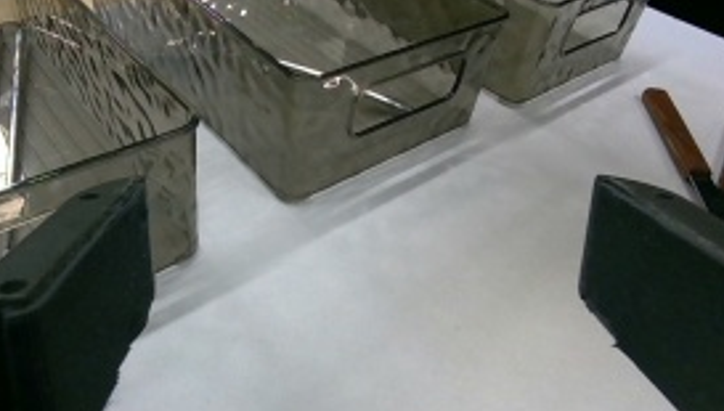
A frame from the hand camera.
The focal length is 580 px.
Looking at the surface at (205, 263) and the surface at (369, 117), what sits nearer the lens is the surface at (205, 263).
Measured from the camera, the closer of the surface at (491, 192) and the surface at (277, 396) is the surface at (277, 396).
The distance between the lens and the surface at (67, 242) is 72mm.
